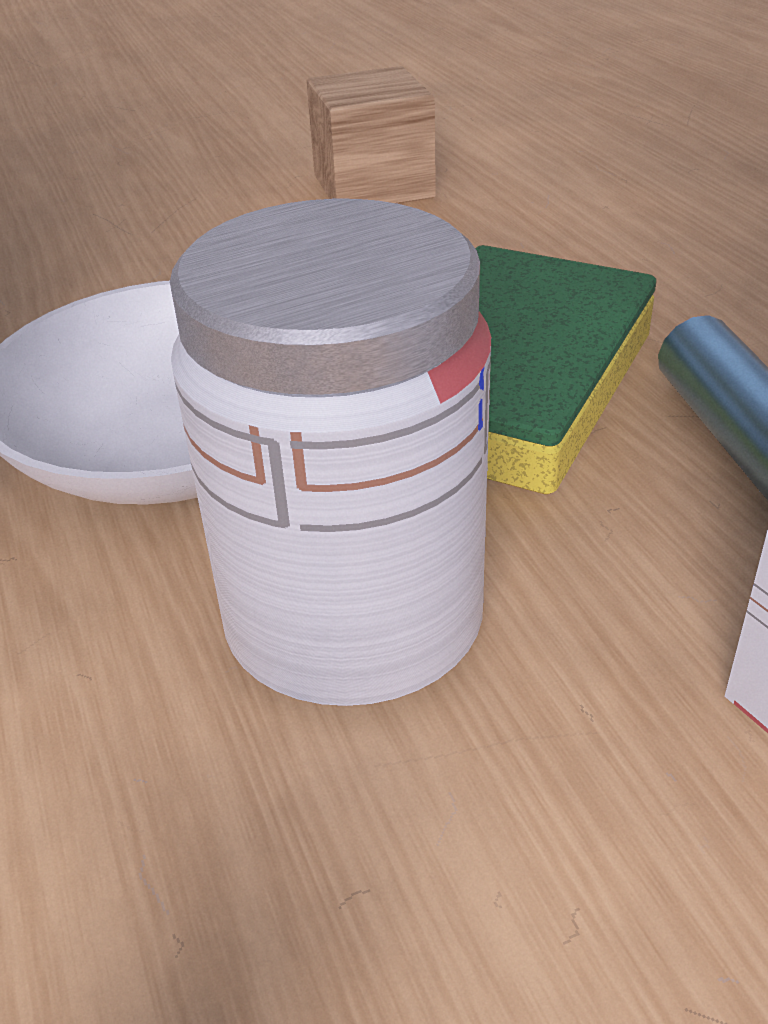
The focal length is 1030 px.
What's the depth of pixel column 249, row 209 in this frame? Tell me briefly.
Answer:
Pixel column 249, row 209 sits about 19.8 inches away.
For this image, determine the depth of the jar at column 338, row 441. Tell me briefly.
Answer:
8.0 inches, roughly.
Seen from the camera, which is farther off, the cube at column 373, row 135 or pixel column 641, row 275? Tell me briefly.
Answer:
The cube at column 373, row 135.
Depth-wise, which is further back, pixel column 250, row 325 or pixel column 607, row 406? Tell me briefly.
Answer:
Pixel column 607, row 406, it's more distant.
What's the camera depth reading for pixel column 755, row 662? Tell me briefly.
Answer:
Approximately 9.5 inches.
